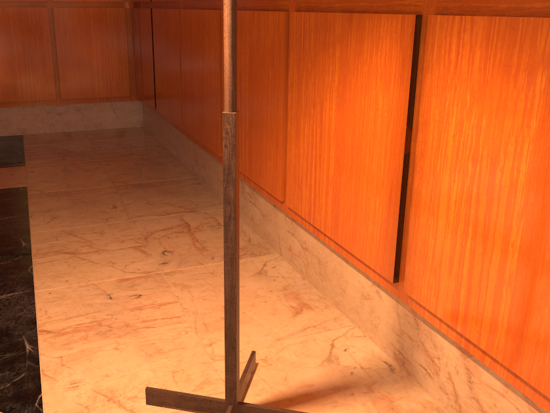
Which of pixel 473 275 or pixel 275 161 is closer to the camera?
pixel 473 275

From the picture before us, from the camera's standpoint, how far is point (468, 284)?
4.64ft

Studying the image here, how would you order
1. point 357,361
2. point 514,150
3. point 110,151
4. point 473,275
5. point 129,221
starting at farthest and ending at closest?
point 110,151 > point 129,221 > point 357,361 > point 473,275 > point 514,150

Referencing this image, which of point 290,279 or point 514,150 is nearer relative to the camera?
point 514,150

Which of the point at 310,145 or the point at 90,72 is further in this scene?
the point at 90,72

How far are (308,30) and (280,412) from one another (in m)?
1.24

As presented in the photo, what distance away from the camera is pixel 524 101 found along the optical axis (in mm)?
1191

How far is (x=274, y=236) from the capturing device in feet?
8.69

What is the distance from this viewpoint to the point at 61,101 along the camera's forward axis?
16.1ft

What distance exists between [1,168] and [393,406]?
10.6 feet

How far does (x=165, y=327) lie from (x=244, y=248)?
743 millimetres

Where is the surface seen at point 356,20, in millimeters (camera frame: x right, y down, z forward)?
(242, -552, 1720)

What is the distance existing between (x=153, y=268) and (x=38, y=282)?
1.50ft

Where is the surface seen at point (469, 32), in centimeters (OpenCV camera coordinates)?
(44, -39, 131)

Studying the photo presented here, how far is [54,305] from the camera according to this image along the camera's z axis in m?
2.13

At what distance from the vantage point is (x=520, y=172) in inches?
48.3

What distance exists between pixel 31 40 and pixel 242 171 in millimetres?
2874

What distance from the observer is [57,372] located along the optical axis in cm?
175

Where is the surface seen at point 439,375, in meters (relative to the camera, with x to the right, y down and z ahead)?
(0.46, 0.47, 1.65)

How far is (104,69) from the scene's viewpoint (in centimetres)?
495

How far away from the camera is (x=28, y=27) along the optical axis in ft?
15.1

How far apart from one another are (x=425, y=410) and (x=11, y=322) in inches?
55.0

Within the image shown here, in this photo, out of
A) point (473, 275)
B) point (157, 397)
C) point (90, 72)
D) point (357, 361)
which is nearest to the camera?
point (473, 275)
